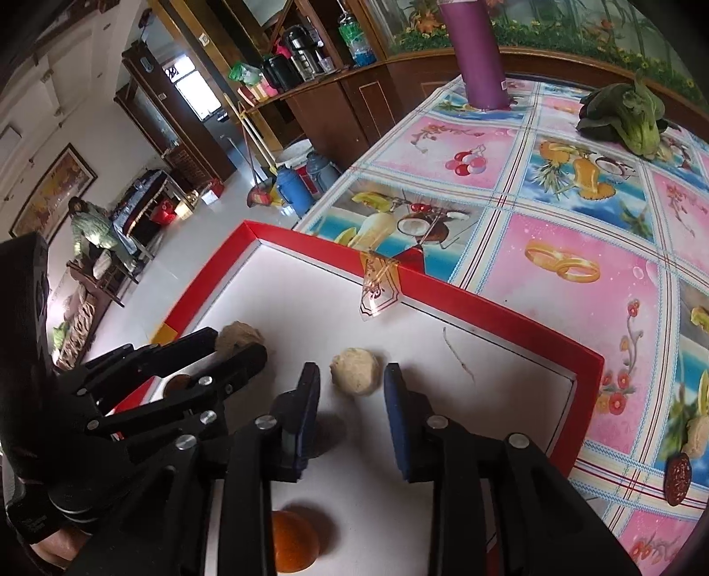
[request] Which has the larger depth value, the patterned tablecloth at pixel (576,222) or the surface at (164,158)?
[reply] surface at (164,158)
[request] Please estimate how far the pale round fruit at pixel (356,370) lies from the patterned tablecloth at pixel (576,222). In meters, please. Round it. Leave out the unit.
[reply] 0.2
[request] From where the camera stands, is the surface at (169,161) or the surface at (127,349) closer?
[reply] surface at (127,349)
[request] Under 0.2 meters from the camera, the pale round fruit at pixel (356,370)?
[reply] Yes
